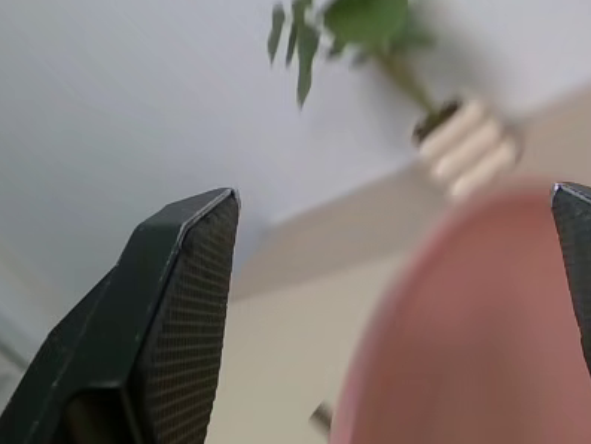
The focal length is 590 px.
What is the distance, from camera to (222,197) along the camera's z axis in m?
0.096

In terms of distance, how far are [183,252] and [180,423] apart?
20mm

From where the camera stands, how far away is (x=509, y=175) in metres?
0.625

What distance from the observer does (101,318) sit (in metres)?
0.067

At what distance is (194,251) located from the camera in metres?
0.079

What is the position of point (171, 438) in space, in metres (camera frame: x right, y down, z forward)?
(-0.014, 0.025, 0.070)

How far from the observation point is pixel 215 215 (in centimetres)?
9.0

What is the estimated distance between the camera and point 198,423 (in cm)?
8.1

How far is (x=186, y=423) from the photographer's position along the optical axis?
0.248 ft

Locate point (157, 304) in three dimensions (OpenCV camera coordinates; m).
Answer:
(-0.015, 0.009, 0.067)

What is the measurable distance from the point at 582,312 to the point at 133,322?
6.8 centimetres

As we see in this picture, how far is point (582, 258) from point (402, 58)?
578 mm

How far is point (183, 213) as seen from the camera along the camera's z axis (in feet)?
0.275

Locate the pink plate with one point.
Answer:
(469,380)
